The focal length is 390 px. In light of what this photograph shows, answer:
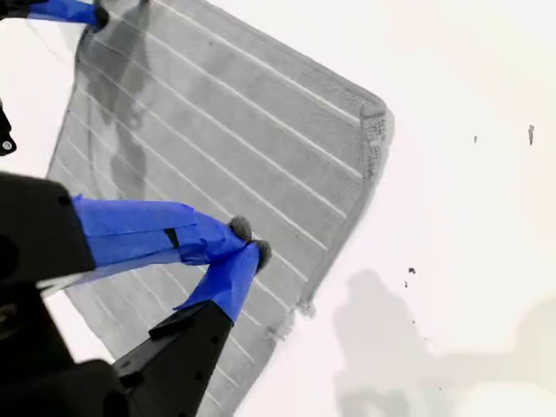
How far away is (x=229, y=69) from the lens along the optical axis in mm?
280

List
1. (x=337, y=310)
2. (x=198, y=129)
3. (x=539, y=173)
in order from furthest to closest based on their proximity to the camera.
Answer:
1. (x=198, y=129)
2. (x=337, y=310)
3. (x=539, y=173)

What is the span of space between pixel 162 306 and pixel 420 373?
0.661 feet

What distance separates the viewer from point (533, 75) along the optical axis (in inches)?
7.22

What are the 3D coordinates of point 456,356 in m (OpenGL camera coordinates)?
(0.091, -0.077, -0.205)

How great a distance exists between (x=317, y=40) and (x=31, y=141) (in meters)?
0.361

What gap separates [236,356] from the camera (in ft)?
0.924

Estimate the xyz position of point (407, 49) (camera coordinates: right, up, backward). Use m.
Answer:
(0.068, 0.086, -0.214)

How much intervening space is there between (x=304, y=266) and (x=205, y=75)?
159mm

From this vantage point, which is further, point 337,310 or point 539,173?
point 337,310

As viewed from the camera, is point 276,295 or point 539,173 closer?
point 539,173

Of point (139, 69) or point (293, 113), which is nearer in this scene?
point (293, 113)

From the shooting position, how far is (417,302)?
215 mm

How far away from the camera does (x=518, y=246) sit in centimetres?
18.9

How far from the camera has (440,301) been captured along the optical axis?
20.9 cm

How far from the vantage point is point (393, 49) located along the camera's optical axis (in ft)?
0.716

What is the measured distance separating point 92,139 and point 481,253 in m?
0.341

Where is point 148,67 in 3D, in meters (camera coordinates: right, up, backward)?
(-0.109, 0.116, -0.326)

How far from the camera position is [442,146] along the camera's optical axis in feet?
0.676

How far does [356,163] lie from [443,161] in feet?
0.156

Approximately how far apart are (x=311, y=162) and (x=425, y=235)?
3.18 inches

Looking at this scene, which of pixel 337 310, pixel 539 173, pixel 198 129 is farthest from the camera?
pixel 198 129

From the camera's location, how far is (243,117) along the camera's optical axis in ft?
0.900
